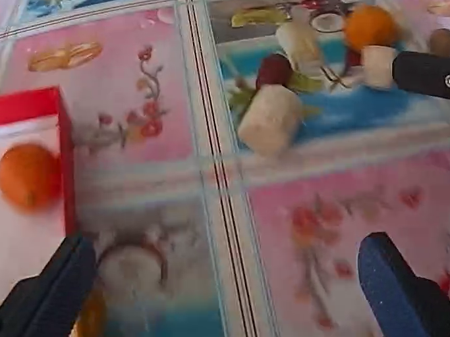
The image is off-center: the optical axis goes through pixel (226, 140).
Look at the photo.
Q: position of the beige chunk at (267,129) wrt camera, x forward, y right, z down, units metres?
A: [0.192, 0.020, -0.002]
